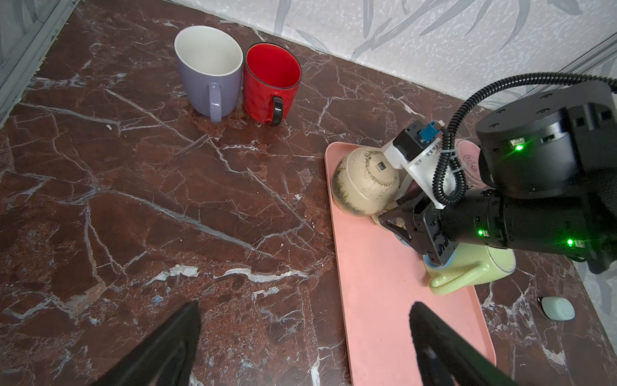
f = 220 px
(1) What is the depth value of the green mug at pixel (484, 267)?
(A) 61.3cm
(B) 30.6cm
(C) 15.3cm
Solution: (B) 30.6cm
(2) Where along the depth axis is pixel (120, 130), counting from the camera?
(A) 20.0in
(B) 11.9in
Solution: (B) 11.9in
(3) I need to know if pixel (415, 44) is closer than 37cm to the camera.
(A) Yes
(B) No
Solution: (B) No
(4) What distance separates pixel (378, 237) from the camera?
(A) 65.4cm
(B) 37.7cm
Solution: (B) 37.7cm
